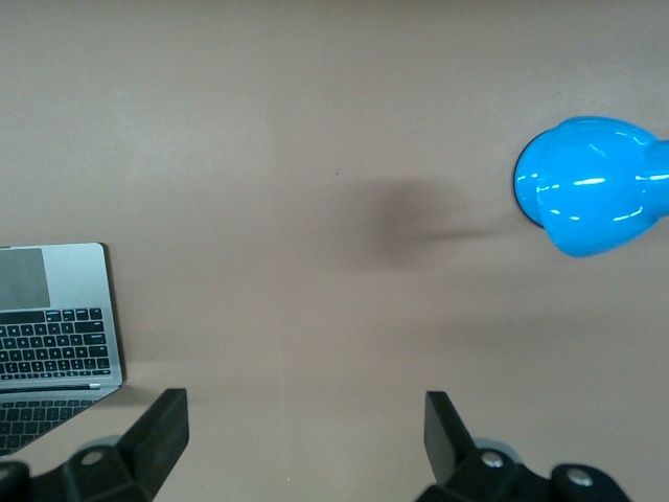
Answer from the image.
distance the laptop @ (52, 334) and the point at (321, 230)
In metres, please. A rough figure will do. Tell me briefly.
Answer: Straight line: 0.41 metres.
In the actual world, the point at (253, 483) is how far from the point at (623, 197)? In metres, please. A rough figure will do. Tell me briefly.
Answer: Roughly 0.61 metres in a straight line.
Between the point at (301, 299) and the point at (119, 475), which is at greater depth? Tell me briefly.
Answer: The point at (301, 299).
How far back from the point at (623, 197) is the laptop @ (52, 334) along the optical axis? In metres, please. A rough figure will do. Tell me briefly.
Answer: Approximately 0.27 metres.
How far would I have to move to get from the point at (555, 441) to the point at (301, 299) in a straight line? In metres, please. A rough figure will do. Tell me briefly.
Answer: Roughly 0.44 metres.
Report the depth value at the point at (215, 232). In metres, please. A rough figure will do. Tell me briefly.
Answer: Somewhere near 0.56 metres.
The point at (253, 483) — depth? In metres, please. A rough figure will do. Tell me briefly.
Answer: Roughly 0.62 metres from the viewpoint.
